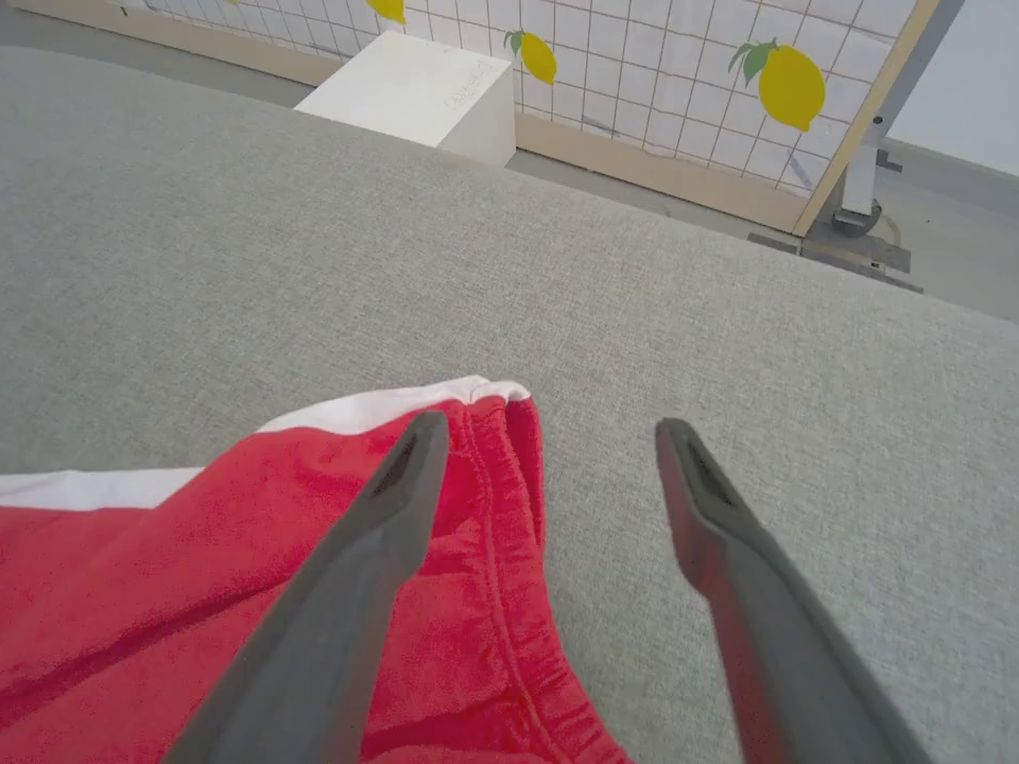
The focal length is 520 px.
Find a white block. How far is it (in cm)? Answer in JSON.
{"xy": [422, 91], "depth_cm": 65.4}
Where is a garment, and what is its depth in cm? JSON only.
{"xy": [64, 592], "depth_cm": 15.1}
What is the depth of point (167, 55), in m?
0.937
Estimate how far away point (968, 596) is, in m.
0.175
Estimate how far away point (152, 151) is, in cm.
29.5
